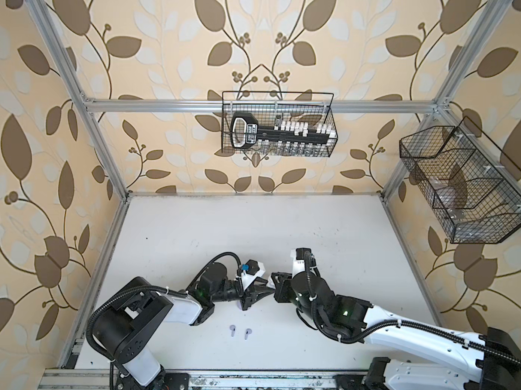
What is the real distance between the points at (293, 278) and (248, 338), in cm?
34.4
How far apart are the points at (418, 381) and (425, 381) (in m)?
0.016
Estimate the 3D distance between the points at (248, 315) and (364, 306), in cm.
42.0
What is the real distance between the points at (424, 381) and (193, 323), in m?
0.500
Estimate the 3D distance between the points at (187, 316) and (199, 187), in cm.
71.9
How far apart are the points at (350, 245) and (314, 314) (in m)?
0.564
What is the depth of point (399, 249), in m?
1.046
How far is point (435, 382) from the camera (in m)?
0.528
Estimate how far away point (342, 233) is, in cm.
109.5
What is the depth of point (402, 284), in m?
0.950
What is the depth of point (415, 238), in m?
1.066
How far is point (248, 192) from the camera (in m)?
1.259
